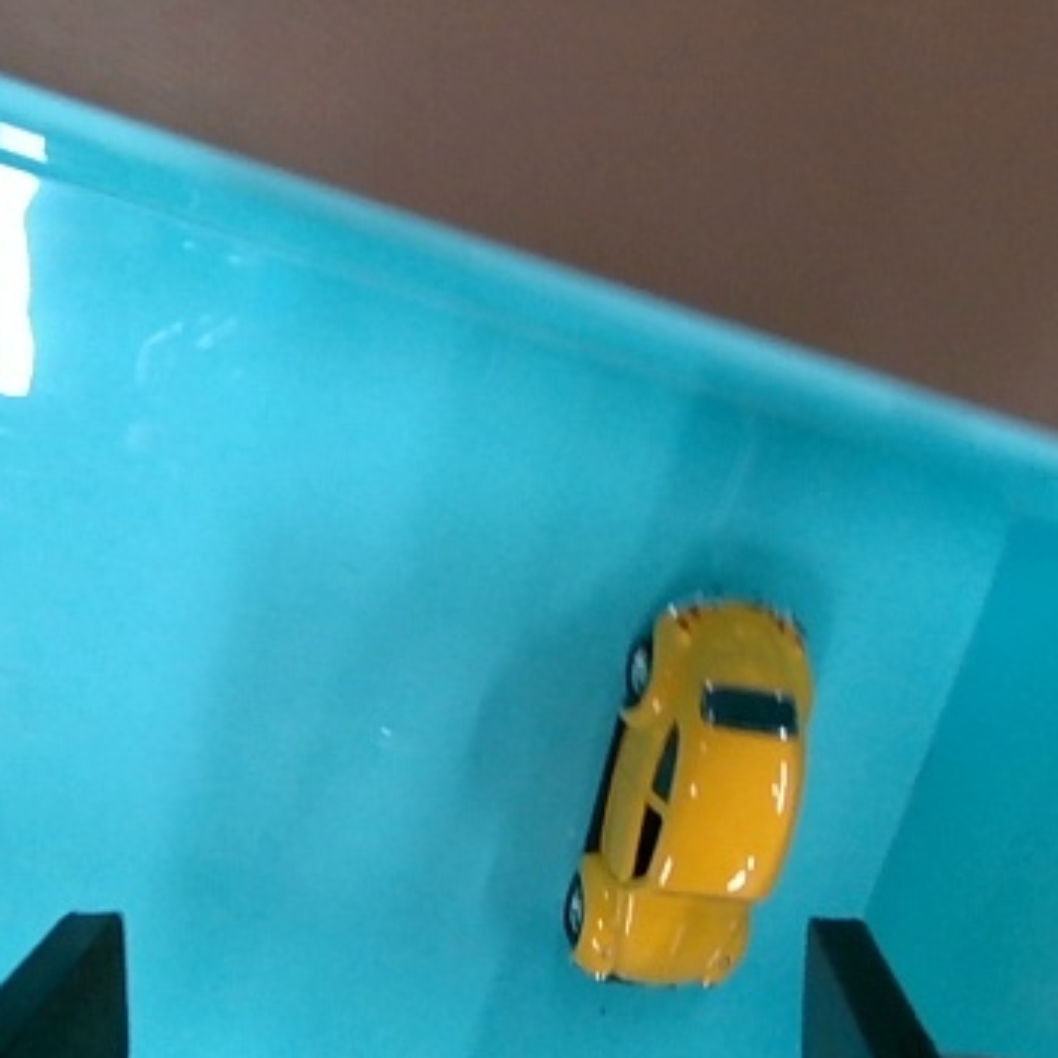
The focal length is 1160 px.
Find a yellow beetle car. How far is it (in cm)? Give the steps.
Location: (695, 812)
Opposite edges: (648, 983), (748, 602)
Apparent size = sqrt((748 - 648)^2 + (983 - 602)^2) = 394 px
Physical size: about 10.0 cm
Depth = focal length * physical size / apparent size = 1160 * 10.0 / 394 = 29.4 cm
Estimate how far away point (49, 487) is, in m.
0.265
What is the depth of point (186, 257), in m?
0.260
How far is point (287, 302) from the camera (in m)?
0.267
